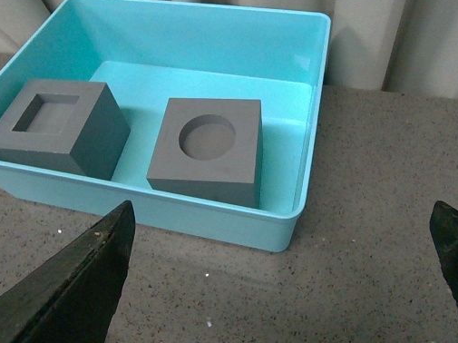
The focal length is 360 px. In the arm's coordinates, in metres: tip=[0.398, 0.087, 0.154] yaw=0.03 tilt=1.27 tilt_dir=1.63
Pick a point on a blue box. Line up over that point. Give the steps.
Blue box: at (157, 52)
Going straight down, the gripper lands: below the picture
Gap right in the picture ≈ -0.142 m
Gap up in the picture ≈ 0.344 m
Picture right, in the arm's axes = (cos(yaw), sin(yaw)) = (cos(0.03), sin(0.03)) = (1.000, 0.030)
Picture up, in the arm's axes = (-sin(yaw), cos(yaw)) = (-0.030, 1.000)
Move = gap right * picture right + gap up * picture up = -0.142 * (1.000, 0.030) + 0.344 * (-0.030, 1.000) = (-0.152, 0.340) m
New position = tip + move = (0.398, 0.087) + (-0.152, 0.340) = (0.246, 0.427) m
Length of the move = sqrt((-0.152)^2 + 0.340^2) = 0.372 m
Lined up to begin with (within 0.02 m)? 0.372 >= 0.02, so no
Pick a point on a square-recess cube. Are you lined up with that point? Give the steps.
Square-recess cube: at (64, 125)
Going straight down, the gripper lands: below the picture
Gap right in the picture ≈ -0.190 m
Gap up in the picture ≈ 0.177 m
Picture right, in the arm's axes = (cos(yaw), sin(yaw)) = (cos(0.03), sin(0.03)) = (1.000, 0.030)
Picture up, in the arm's axes = (-sin(yaw), cos(yaw)) = (-0.030, 1.000)
Move = gap right * picture right + gap up * picture up = -0.190 * (1.000, 0.030) + 0.177 * (-0.030, 1.000) = (-0.195, 0.171) m
New position = tip + move = (0.398, 0.087) + (-0.195, 0.171) = (0.203, 0.258) m
Length of the move = sqrt((-0.195)^2 + 0.171^2) = 0.259 m
Lined up (within 0.02 m)? 0.259 >= 0.02, so no
